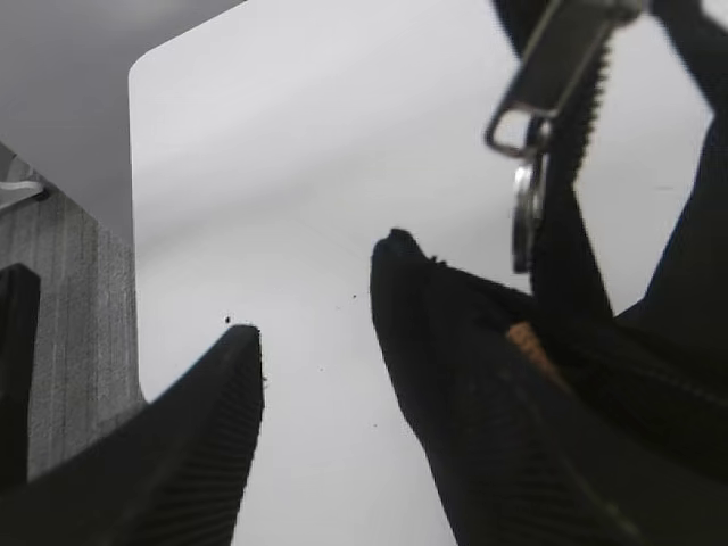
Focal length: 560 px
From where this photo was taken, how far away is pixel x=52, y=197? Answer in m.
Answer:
1.796 m from the camera.
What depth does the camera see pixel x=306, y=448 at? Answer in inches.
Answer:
12.3 in, roughly.
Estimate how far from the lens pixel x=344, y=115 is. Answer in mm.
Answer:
Close to 445 mm.
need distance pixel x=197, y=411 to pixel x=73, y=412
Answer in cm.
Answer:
That's roughly 143.3 cm.
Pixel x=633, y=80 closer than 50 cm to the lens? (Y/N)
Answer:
Y
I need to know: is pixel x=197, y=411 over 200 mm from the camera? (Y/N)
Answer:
N
